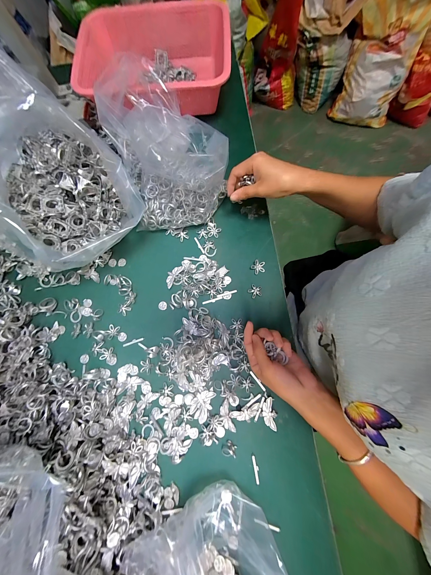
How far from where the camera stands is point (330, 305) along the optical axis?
242 millimetres

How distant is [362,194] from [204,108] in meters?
0.362

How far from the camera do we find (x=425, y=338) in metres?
0.163

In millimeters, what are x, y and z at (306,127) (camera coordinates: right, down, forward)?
(605, -1069, 1362)

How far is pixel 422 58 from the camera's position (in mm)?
1079

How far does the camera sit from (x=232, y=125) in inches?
18.11

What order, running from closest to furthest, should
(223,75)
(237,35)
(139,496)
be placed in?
(139,496) → (223,75) → (237,35)

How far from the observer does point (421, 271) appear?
0.170 metres

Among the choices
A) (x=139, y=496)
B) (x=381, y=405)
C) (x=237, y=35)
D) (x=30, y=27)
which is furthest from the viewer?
(x=30, y=27)

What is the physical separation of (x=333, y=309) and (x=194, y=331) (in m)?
0.219

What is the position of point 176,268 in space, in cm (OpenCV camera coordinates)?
(-7.2, -3.5, 37.7)

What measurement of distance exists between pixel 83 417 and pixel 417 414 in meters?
0.402

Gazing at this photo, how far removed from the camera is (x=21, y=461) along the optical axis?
0.246 meters

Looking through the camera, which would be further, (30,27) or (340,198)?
(30,27)

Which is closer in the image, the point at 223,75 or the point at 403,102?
the point at 223,75

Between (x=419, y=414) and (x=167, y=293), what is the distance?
33.8 centimetres

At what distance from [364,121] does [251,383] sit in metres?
1.813

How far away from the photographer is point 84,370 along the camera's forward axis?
0.349 meters

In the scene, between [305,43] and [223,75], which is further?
[305,43]

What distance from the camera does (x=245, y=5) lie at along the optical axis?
42.83 inches

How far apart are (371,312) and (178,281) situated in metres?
0.285

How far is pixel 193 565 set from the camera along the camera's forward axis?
0.747ft

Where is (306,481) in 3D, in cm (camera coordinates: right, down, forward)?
(13.9, 29.6, 31.0)
